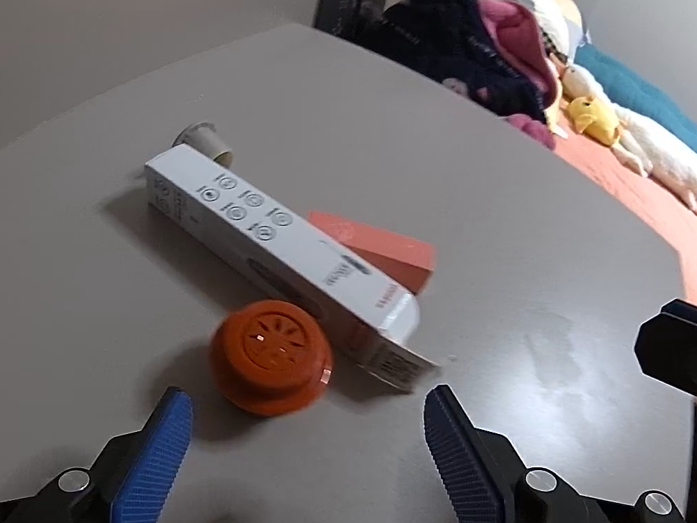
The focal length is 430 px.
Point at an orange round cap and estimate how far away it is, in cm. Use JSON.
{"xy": [272, 364], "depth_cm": 14.2}
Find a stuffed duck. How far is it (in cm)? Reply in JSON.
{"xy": [650, 147], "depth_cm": 109.5}
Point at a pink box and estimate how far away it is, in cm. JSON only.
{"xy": [382, 252], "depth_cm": 20.0}
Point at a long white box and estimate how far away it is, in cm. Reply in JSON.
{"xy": [281, 255], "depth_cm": 17.6}
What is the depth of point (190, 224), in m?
0.201
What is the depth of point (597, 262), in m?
0.271
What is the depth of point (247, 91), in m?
0.302
